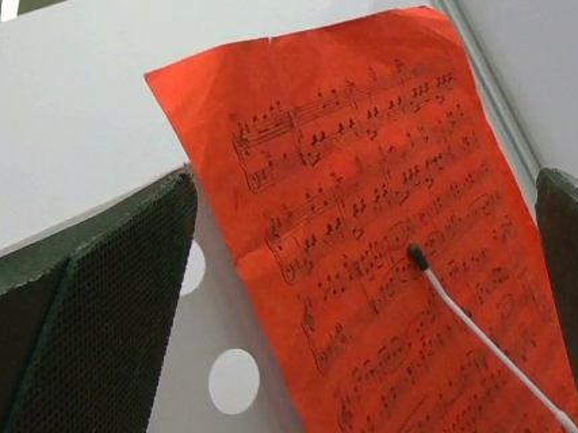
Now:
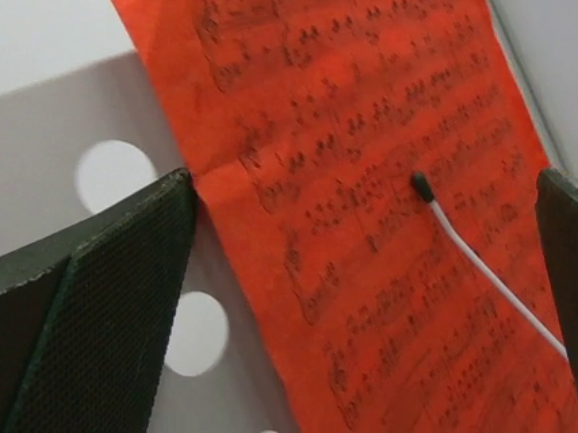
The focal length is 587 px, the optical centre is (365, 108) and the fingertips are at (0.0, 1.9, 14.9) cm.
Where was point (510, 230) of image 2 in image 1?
[501, 291]
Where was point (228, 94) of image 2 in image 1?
[257, 193]
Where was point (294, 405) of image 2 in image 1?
out of view
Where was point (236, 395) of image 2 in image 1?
[265, 430]
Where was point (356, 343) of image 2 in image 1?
[361, 389]
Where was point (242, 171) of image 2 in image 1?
[269, 253]
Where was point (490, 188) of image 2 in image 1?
[481, 254]
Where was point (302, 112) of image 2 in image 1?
[315, 202]
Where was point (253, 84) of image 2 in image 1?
[276, 183]
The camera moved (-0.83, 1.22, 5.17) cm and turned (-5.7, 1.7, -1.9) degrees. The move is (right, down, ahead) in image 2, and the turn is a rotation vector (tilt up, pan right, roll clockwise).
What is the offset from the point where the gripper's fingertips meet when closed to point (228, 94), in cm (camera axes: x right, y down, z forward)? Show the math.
Same point in image 1: (257, 193)
Lens distortion: small
Corrected for the turn = (257, 193) rotated by (5.7, -1.7, 1.9) degrees = (238, 130)
Shift in y = 130 - 94 = 36 px
Pixels from centre = 130 - 108 = 22 px
Depth = (focal length * move down - pixels from centre * move ahead) / shift = (587 * 1.22 - 22 * 5.17) / 36 = (716.14 - 113.74) / 36 = 602.4 / 36 = 16.7 cm
Right of the camera = (x - centre x) * depth / focal length = (228 - 365) * 16.7 / 587 = -3.9 cm
Down from the camera = (y - centre y) * depth / focal length = (94 - 108) * 16.7 / 587 = -0.4 cm
From the fingertips = (right, down, depth) - fingertips = (-3.9, -0.4, 16.7) - (0.0, 1.9, 14.9) = (-3.9, -2.3, 1.8) cm
Between the fingers? no
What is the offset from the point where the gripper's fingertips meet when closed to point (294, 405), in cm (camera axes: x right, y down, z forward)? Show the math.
Same point in image 1: out of view, so can't triangulate
Depth ~ 16.0 cm
Right of the camera = (x - centre x) * depth / focal length = (294 - 365) * 16.0 / 587 = -1.9 cm
Down from the camera = (y - centre y) * depth / focal length = (405 - 108) * 16.0 / 587 = 8.1 cm
From the fingertips = (right, down, depth) - fingertips = (-1.9, 8.1, 16.0) - (0.0, 1.9, 14.9) = (-1.9, 6.2, 1.1) cm
Between the fingers? no
